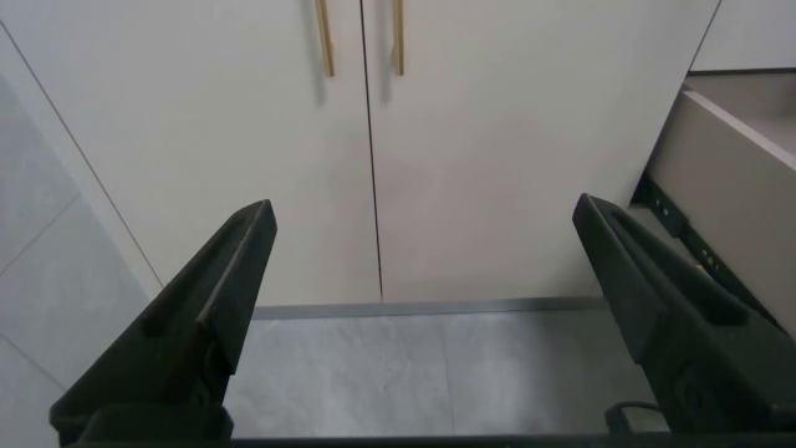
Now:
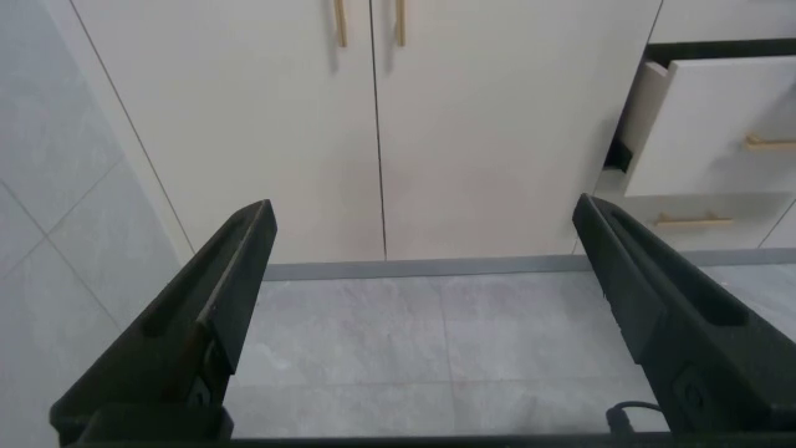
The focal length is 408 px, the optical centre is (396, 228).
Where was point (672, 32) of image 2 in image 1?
[719, 58]
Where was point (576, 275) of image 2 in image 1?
[590, 313]
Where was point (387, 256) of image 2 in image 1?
[383, 298]
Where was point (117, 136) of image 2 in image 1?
[70, 173]
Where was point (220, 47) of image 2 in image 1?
[185, 75]
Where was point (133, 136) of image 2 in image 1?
[89, 173]
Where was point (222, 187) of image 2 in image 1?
[195, 228]
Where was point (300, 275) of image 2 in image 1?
[288, 314]
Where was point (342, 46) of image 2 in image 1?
[330, 74]
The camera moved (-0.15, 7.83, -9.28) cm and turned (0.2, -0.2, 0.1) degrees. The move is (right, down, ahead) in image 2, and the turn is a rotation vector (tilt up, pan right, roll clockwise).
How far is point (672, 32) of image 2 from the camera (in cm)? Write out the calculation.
Same point in image 1: (719, 58)
Lens distortion: small
With the camera's turn undone = (719, 58) rotated by (-0.2, 0.2, -0.1) degrees = (721, 59)
Parallax in x = 721 - 672 = 49 px
Pixels from centre = 721 - 396 = 325 px
Depth = (focal length · move right - pixels from centre · move ahead) / parallax = (408 · (-0.15) - 325 · (-9.28)) / 49 = (-61.2 - (-3016)) / 49 = 2954.8 / 49 = 60.3 cm
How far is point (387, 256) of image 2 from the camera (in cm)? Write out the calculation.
Same point in image 1: (383, 298)
Lens distortion: small
With the camera's turn undone = (383, 298) rotated by (-0.2, 0.2, -0.1) degrees = (385, 299)
Parallax in y = 299 - 256 = 43 px
Pixels from centre = 299 - 228 = 71 px
Depth = (focal length · move down - pixels from centre · move ahead) / parallax = (408 · 7.83 - 71 · (-9.28)) / 43 = (3194.64 - (-658.88)) / 43 = 3853.52 / 43 = 89.6 cm
